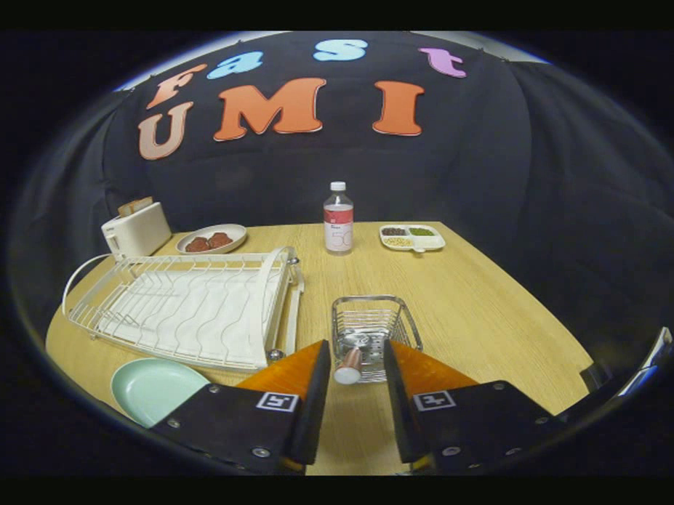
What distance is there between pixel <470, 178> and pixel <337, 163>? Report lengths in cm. Roughly 44.2 cm.
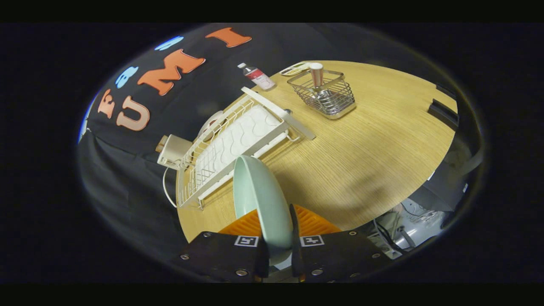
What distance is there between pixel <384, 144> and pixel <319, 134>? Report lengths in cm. Roughly 12.2 cm.
